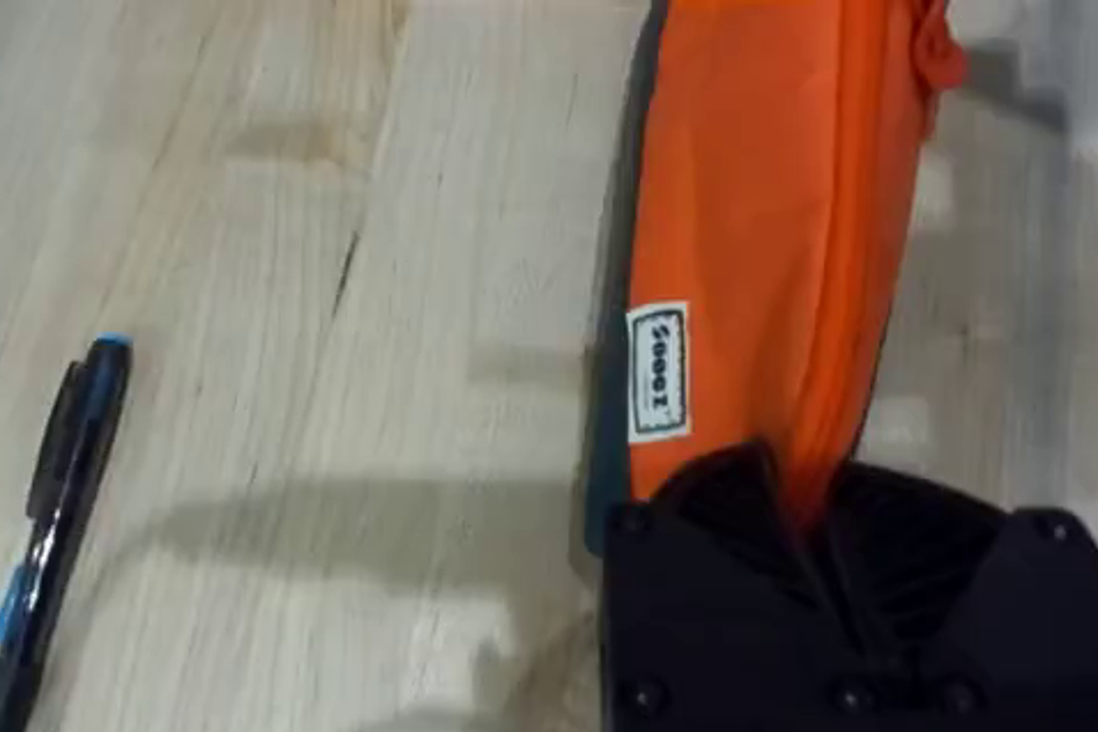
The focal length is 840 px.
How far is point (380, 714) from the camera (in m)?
0.243
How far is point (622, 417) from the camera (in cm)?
27.0
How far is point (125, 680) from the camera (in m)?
0.236
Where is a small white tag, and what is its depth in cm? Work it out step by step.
Position in the image: (657, 321)
Edge pixels: (657, 305), (660, 438)
Span in pixels = √((660 - 657)² + (438 - 305)²) = 133 px
Actual span ≈ 3.5 cm
Depth = focal length × actual span / span in pixels = 840 × 3.5 / 133 = 22.1 cm
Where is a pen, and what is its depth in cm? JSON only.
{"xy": [90, 394], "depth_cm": 24.5}
